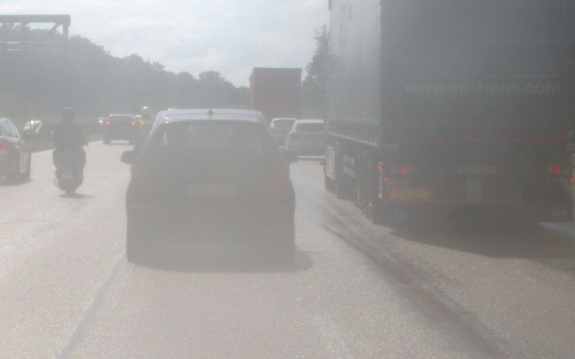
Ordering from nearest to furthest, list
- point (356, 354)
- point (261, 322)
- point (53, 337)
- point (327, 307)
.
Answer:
point (356, 354)
point (53, 337)
point (261, 322)
point (327, 307)

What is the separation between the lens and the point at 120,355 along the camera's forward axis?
12082 millimetres

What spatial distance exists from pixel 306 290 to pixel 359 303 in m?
1.14

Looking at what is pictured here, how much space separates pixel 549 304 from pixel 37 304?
4.19m

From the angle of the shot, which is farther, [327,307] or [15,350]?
[327,307]

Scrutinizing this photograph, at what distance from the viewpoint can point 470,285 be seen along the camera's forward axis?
57.4 feet

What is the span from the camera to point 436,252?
70.1 ft

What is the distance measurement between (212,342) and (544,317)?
9.94ft

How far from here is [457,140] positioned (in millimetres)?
23904

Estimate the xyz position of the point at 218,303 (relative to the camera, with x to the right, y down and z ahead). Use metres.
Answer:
(-0.57, 1.01, 15.66)

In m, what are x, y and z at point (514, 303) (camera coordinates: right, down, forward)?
(1.86, 1.02, 15.70)

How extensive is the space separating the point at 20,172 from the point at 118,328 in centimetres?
2751

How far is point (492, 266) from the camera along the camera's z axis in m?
19.5

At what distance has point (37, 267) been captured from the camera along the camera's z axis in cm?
1898

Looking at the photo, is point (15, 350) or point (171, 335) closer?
point (15, 350)

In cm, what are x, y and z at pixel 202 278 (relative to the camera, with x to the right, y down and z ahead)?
(-81, 93, 1806)

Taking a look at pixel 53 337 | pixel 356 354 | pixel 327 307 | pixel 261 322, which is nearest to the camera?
pixel 356 354

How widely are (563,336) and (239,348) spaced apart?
94.9 inches

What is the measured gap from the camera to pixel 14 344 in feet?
41.3

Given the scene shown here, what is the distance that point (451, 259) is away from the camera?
20.4 m

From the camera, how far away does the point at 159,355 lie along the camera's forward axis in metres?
12.1

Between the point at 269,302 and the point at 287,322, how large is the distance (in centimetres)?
144

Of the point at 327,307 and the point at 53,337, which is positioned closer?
the point at 53,337
